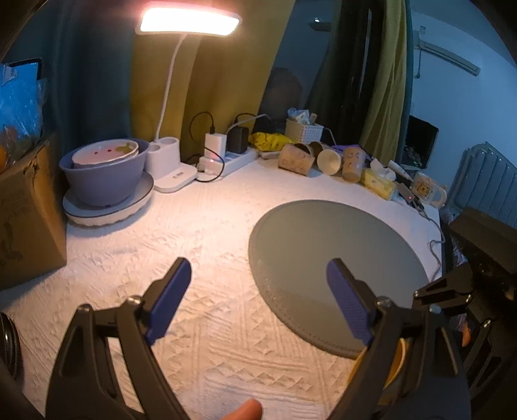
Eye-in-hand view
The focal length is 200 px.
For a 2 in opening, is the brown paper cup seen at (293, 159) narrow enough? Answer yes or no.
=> No.
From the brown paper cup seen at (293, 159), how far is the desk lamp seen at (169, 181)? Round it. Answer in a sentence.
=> My estimate is 12 in.
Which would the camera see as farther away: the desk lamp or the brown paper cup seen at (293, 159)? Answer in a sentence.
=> The more distant is the brown paper cup.
